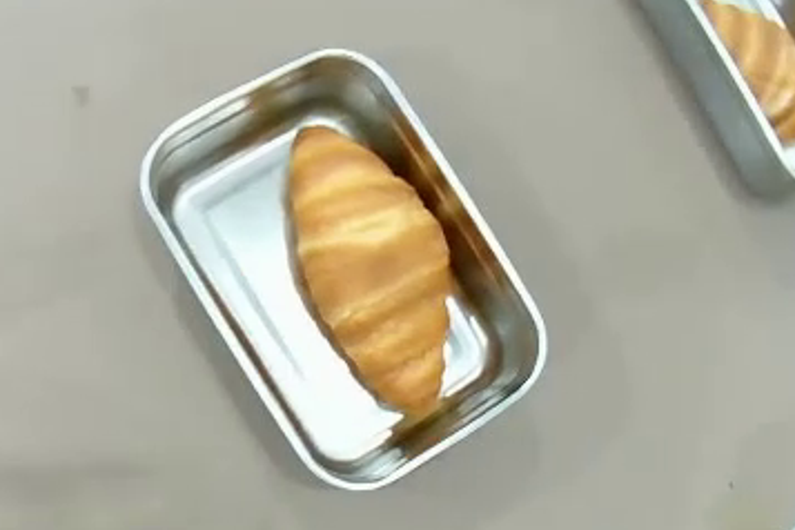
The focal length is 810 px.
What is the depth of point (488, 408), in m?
0.365
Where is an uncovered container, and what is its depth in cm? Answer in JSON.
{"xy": [214, 170], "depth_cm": 39.7}
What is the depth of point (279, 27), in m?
0.406
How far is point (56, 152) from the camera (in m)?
0.389
